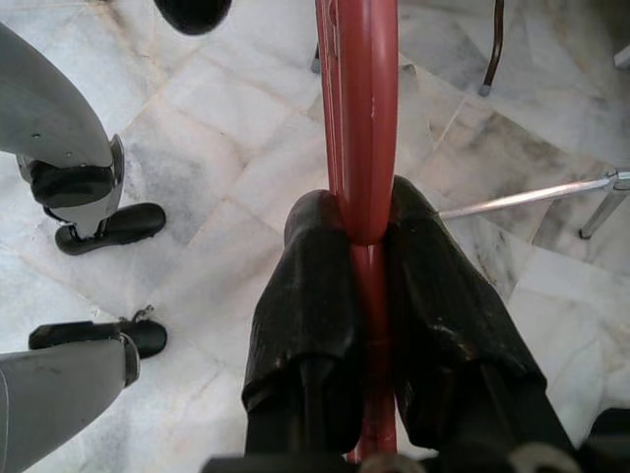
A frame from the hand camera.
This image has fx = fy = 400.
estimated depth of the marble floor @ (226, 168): 84 cm.
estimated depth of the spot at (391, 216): 7 cm.
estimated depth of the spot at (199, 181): 82 cm.
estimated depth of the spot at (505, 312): 6 cm.
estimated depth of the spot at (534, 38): 115 cm.
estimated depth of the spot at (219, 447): 71 cm.
